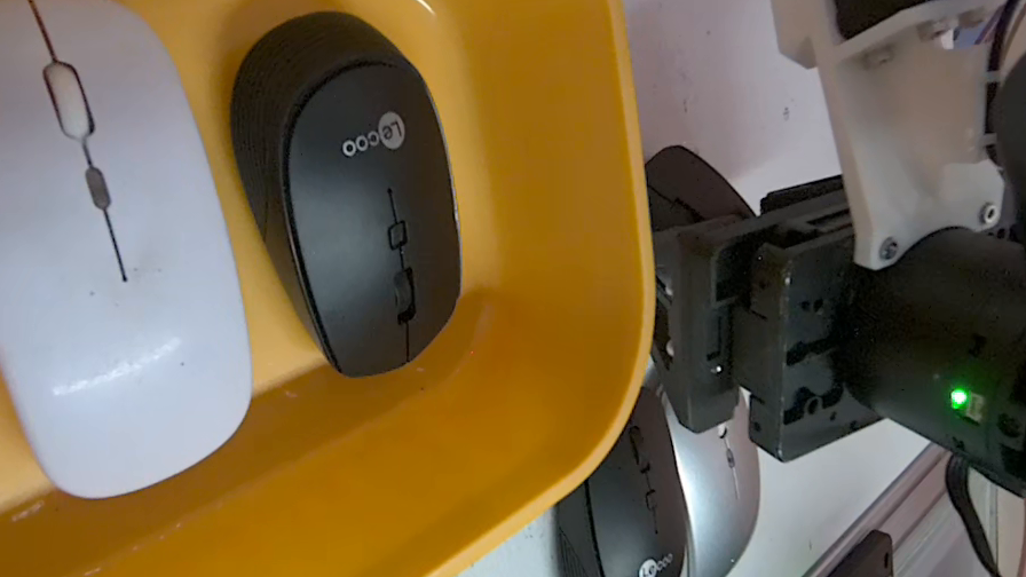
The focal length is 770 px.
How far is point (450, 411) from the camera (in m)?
0.251
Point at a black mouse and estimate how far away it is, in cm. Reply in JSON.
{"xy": [334, 116], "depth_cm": 19.9}
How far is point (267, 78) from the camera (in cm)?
20.0
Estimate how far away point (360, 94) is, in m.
0.202
